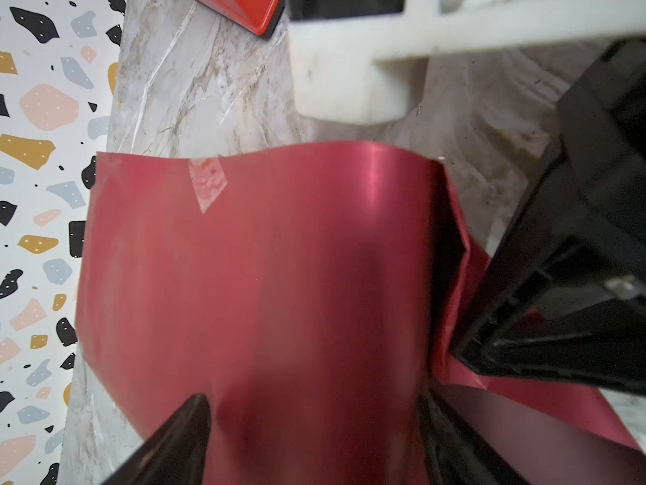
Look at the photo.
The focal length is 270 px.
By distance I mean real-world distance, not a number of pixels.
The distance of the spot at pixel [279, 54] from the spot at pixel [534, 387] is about 24cm.
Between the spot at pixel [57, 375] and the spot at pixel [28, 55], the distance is 45cm.
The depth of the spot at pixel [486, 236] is 12cm.
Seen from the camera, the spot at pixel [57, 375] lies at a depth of 43cm.
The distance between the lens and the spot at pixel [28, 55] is 36cm.
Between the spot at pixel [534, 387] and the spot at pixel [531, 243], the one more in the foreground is the spot at pixel [531, 243].
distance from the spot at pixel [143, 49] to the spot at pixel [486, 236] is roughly 44cm
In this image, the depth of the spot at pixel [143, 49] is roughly 35cm.
